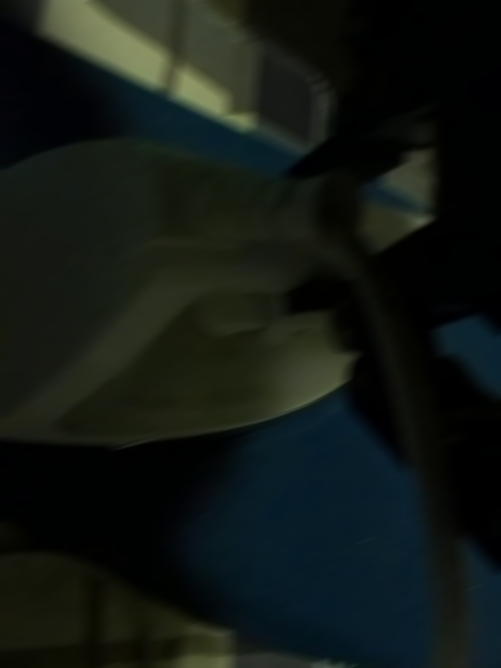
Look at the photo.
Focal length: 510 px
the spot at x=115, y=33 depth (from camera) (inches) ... 11.9
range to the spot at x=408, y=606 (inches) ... 12.8
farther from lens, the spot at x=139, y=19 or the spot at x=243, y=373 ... spot at x=139, y=19
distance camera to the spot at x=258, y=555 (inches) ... 10.7
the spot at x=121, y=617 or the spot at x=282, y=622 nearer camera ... spot at x=121, y=617
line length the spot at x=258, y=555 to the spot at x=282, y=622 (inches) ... 1.5
